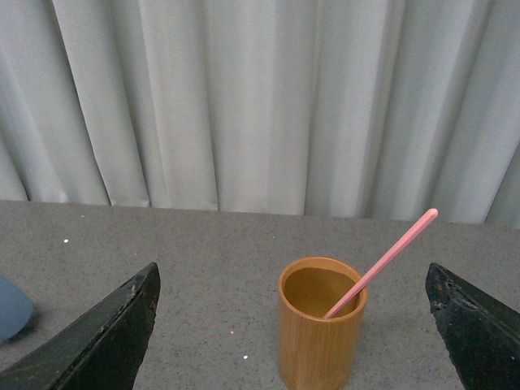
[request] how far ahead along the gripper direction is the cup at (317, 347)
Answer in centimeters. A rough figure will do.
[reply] 11 cm or so.
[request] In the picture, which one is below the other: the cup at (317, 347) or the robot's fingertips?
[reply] In the picture, the cup at (317, 347) is below the robot's fingertips.
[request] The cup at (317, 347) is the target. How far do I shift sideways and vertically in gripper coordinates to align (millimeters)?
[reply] The gripper should go 44 mm right and 196 mm down.
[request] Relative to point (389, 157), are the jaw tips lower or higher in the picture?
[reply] The jaw tips are lower in the picture.
